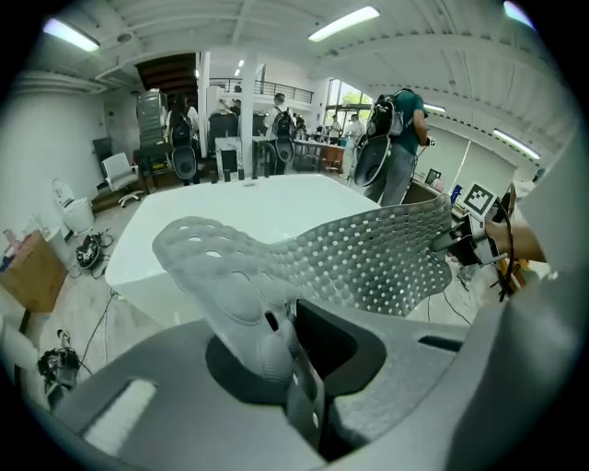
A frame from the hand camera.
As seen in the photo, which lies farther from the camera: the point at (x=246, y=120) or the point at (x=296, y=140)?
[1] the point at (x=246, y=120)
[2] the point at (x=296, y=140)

2

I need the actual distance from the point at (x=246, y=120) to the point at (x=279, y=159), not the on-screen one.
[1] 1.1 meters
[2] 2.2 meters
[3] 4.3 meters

1

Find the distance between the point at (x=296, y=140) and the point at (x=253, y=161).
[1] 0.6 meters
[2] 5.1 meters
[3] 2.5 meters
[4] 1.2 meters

4

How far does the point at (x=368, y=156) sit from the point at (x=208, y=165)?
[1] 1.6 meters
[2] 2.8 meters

2

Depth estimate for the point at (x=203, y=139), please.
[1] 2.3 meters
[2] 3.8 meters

1

